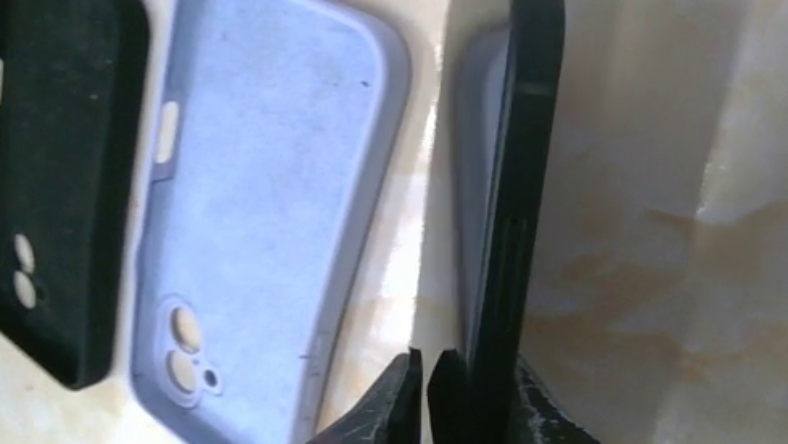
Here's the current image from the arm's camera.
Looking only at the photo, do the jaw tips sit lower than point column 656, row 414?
Nope.
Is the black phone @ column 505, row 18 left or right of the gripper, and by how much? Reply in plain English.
8 mm right to line up with the black phone @ column 505, row 18.
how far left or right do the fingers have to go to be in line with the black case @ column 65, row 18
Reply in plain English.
133 mm left or so.
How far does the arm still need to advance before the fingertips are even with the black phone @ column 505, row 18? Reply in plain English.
The black phone @ column 505, row 18 is 10 mm ahead.
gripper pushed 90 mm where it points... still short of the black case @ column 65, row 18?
yep
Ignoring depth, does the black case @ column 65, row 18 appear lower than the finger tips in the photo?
Nope.
